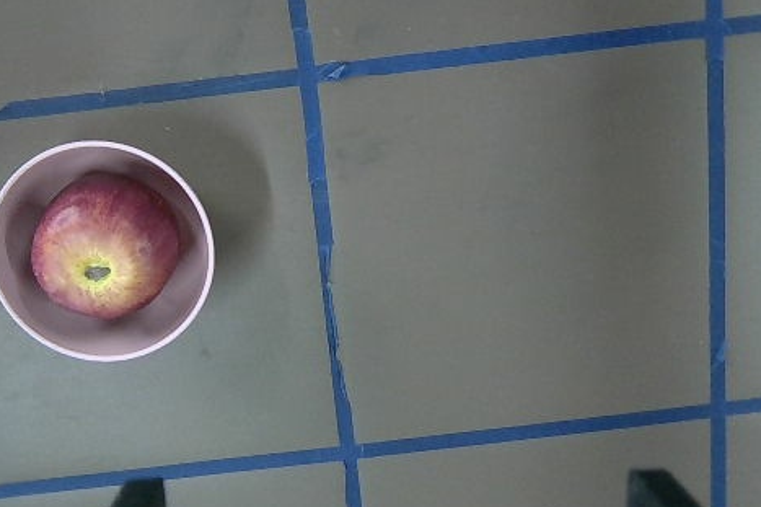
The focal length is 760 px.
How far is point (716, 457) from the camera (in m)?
0.484
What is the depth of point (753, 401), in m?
0.477
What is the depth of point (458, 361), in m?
0.467
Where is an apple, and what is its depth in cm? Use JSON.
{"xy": [106, 242], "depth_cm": 37.9}
